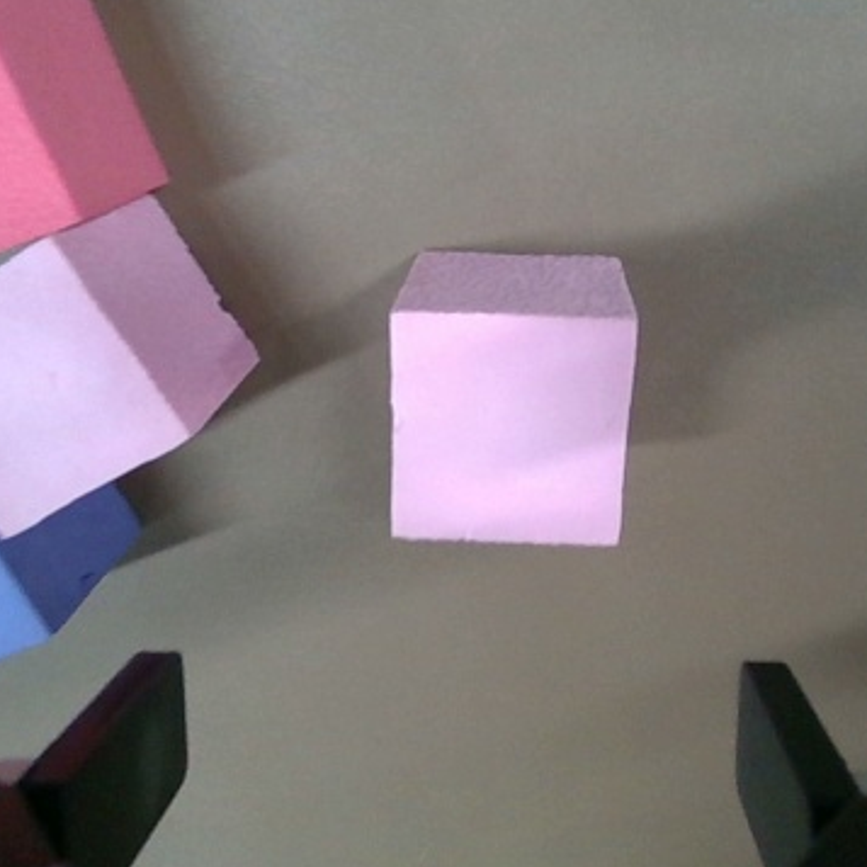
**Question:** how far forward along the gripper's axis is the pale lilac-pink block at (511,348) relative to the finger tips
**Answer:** Approximately 71 millimetres.

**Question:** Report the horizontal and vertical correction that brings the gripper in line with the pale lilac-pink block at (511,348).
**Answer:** Right 7 millimetres, up 57 millimetres.

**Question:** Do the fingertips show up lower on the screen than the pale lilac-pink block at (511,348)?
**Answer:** Yes.

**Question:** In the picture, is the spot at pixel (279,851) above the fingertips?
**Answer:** No.

